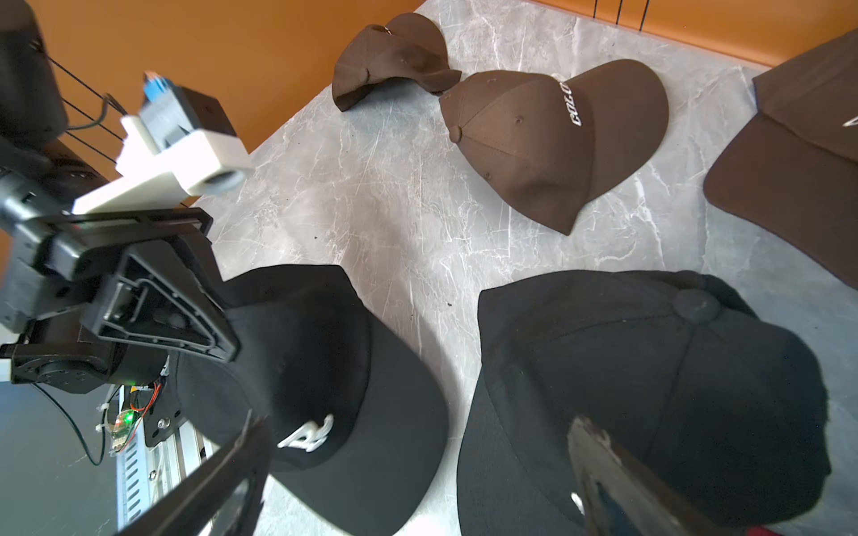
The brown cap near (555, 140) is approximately 15.0 cm in width.
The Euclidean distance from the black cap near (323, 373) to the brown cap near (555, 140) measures 28.5 cm.
